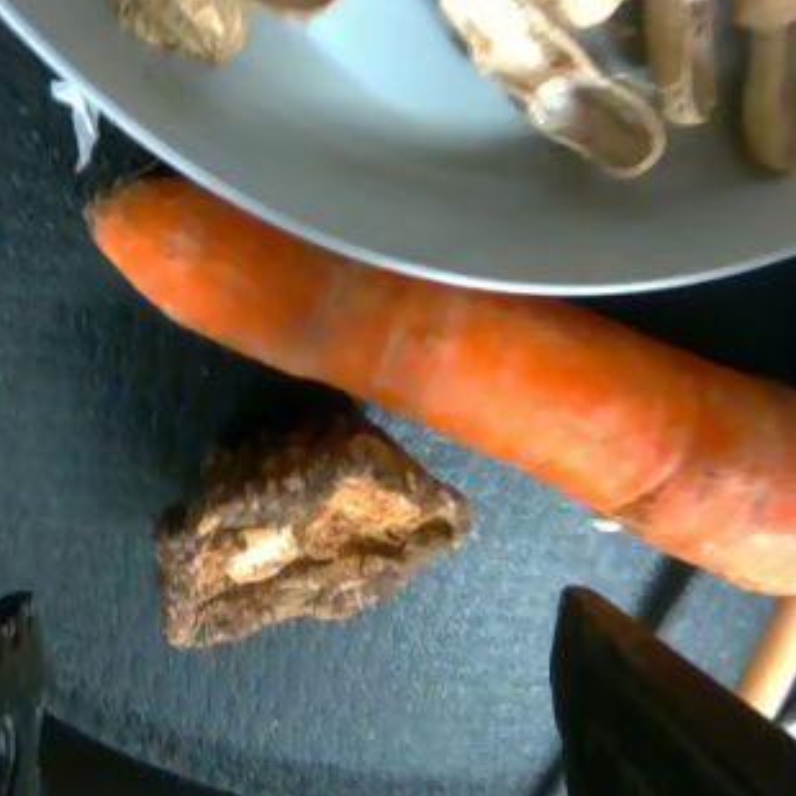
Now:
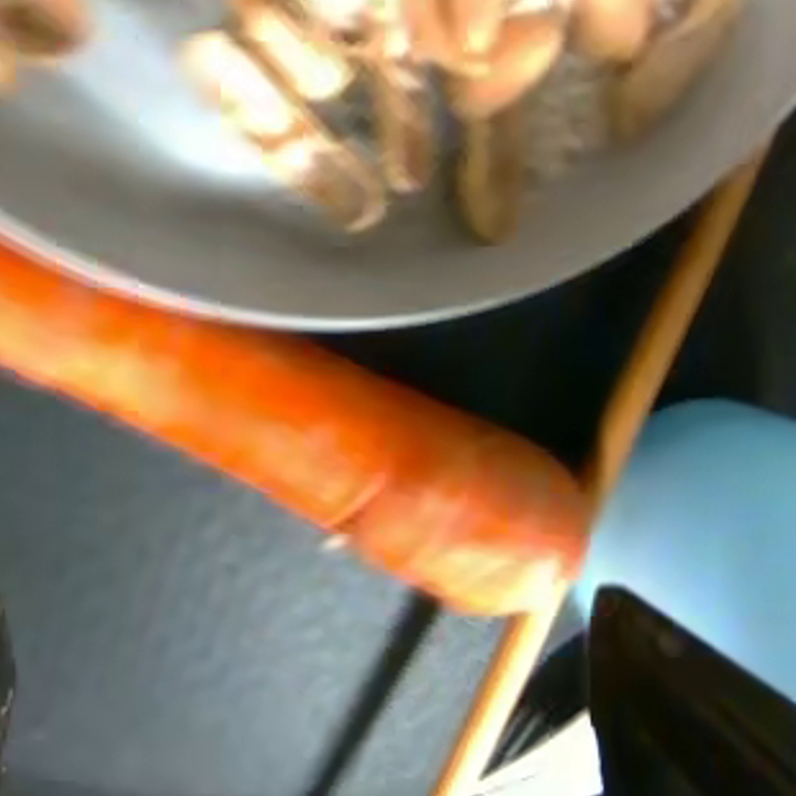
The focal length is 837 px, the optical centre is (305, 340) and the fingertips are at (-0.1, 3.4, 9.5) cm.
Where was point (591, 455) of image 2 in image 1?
out of view
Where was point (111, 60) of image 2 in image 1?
[357, 8]
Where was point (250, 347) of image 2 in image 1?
[524, 322]
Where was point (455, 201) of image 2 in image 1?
[740, 129]
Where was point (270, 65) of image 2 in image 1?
out of view
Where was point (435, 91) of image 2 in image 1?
out of view
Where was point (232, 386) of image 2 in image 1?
[508, 368]
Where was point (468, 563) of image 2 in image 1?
[771, 547]
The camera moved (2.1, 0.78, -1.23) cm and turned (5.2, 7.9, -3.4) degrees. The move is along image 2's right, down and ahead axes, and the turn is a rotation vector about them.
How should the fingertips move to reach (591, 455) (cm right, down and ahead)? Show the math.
In image 1: out of view, so can't triangulate
Depth: about 16.1 cm
Right of the camera = (x - centre x) * depth / focal length = (591 - 305) * 16.1 / 837 = 5.5 cm
Down from the camera = (y - centre y) * depth / focal length = (455 - 340) * 16.1 / 837 = 2.2 cm
From the fingertips = (right, down, depth) - fingertips = (5.5, 2.2, 16.1) - (-0.1, 3.4, 9.5) = (5.6, -1.2, 6.6) cm
Between the fingers? no
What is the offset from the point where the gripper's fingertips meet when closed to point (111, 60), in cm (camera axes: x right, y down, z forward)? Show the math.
In image 1: (357, 8)
Lens distortion: small
With the camera's turn undone = (357, 8) rotated by (-5.2, -7.9, 3.4) degrees = (258, 93)
Shift in x = 258 - 111 = 147 px
Pixels from centre = 258 - 305 = -47 px
Depth = (focal length * move right - pixels from centre * move ahead) / shift = (837 * 2.1 - (-47) * (-1.23)) / 147 = (1757.7 - 57.81) / 147 = 1699.89 / 147 = 11.6 cm
Right of the camera = (x - centre x) * depth / focal length = (111 - 305) * 11.6 / 837 = -2.7 cm
Down from the camera = (y - centre y) * depth / focal length = (60 - 340) * 11.6 / 837 = -3.9 cm
From the fingertips = (right, down, depth) - fingertips = (-2.7, -3.9, 11.6) - (-0.1, 3.4, 9.5) = (-2.6, -7.3, 2.1) cm
Between the fingers? no
